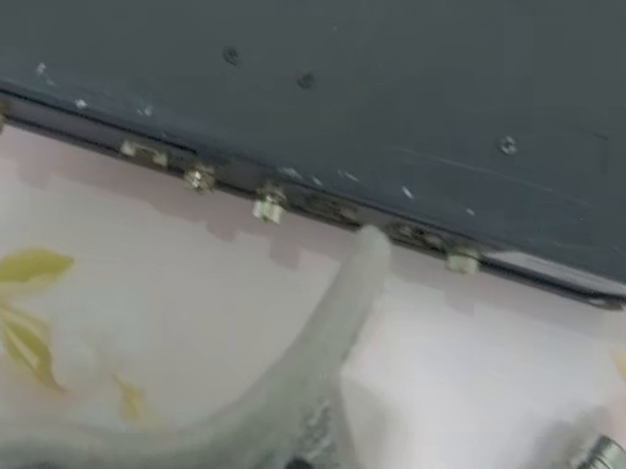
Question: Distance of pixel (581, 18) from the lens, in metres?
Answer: About 0.228 m from the camera.

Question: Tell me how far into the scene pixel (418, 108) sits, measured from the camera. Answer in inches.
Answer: Somewhere near 8.0 in.

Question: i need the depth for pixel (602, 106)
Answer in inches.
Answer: 8.9 in, roughly.

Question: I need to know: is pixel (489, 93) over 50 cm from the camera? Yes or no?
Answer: No.

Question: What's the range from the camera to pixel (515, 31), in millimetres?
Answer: The camera is 218 mm from pixel (515, 31).

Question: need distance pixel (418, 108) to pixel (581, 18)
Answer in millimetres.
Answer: Looks like 71 mm.

